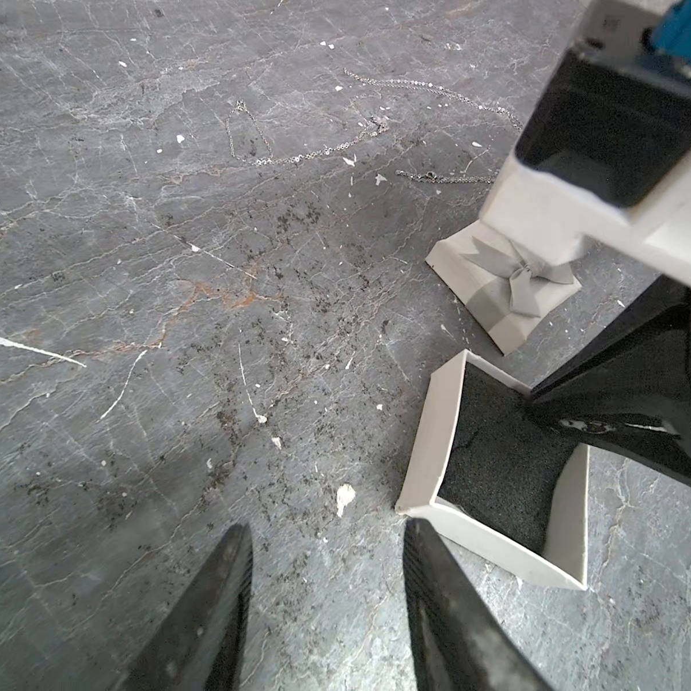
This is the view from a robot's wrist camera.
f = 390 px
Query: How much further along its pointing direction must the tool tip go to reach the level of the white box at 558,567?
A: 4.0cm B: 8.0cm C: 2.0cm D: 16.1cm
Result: A: 4.0cm
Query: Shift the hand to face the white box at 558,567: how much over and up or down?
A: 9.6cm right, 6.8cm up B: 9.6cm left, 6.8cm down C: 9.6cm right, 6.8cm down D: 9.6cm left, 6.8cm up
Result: C: 9.6cm right, 6.8cm down
